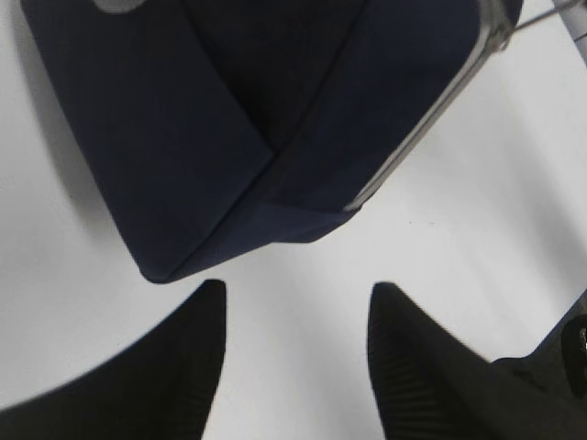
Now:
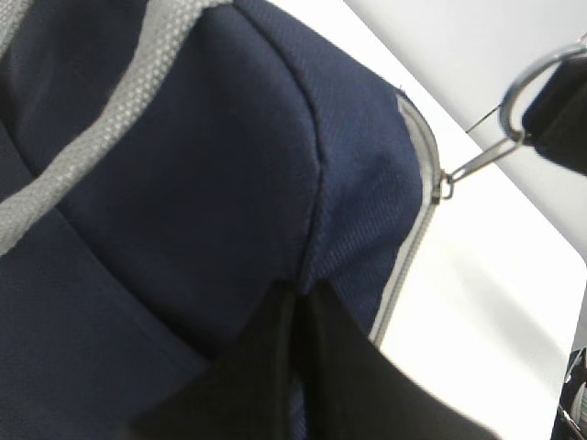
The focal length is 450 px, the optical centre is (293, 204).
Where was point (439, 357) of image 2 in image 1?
[470, 234]
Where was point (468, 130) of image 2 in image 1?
[577, 37]
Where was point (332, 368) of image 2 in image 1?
on the gripper
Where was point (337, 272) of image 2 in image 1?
[377, 51]
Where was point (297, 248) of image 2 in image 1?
[351, 23]
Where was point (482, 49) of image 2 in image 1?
out of view
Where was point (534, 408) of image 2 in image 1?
[546, 300]
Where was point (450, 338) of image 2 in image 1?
[486, 222]
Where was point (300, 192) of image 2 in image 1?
out of view
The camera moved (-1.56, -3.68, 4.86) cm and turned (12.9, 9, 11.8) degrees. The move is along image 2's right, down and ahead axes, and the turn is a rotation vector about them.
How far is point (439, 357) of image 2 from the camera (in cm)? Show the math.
Same point in image 1: (470, 234)
Lens distortion: small
Corrected for the turn = (470, 234) rotated by (-12.9, -9, -11.8) degrees = (410, 305)
Shift in y = 305 - 357 = -52 px
Pixels from centre = 305 - 204 = 101 px
Depth = (focal length · move down - pixels from centre · move ahead) / shift = (450 · (-3.68) - 101 · 4.86) / (-52) = (-1656 - 490.86) / (-52) = -2146.86 / (-52) = 41.3 cm
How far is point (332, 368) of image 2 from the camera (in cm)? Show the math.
Same point in image 1: it moves with the camera, so can't triangulate
Depth ≈ 7.6 cm
